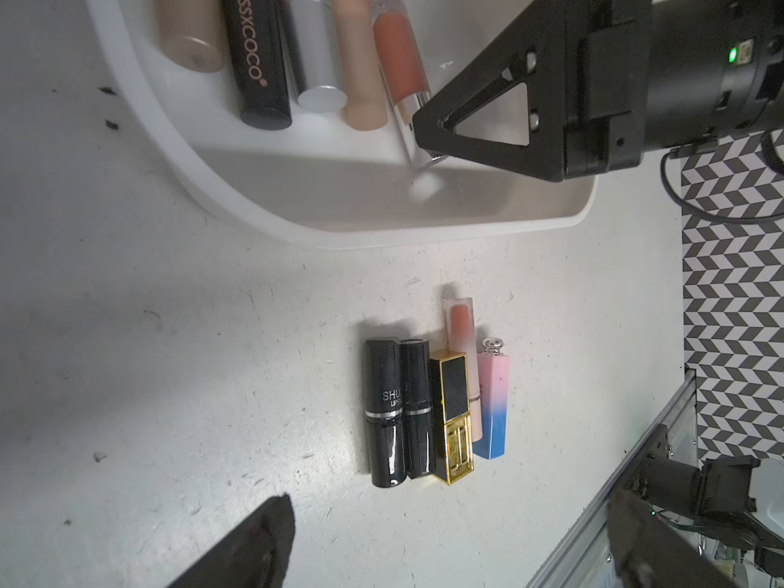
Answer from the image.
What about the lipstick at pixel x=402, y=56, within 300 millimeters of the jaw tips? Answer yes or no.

yes

